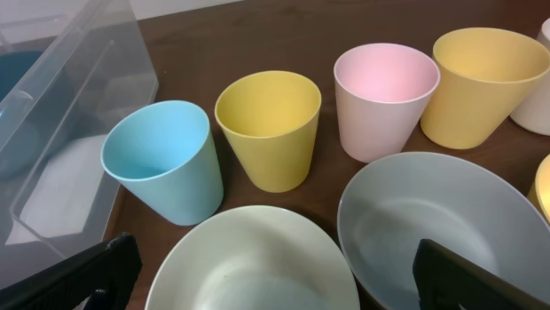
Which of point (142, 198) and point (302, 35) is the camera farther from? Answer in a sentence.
Between point (142, 198) and point (302, 35), the greater distance from the camera belongs to point (302, 35).
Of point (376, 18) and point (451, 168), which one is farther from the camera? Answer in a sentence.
Of the two, point (451, 168) and point (376, 18), the farther is point (376, 18).
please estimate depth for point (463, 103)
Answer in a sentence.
The scene depth at point (463, 103) is 22.1 cm.
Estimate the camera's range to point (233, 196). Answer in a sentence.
From the viewpoint of this photo, point (233, 196) is 25.7 cm away.
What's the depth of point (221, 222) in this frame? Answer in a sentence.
In camera coordinates, point (221, 222) has a depth of 19.3 cm.
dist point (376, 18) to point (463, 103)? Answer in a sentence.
Point (376, 18) and point (463, 103) sit about 27.8 cm from each other.
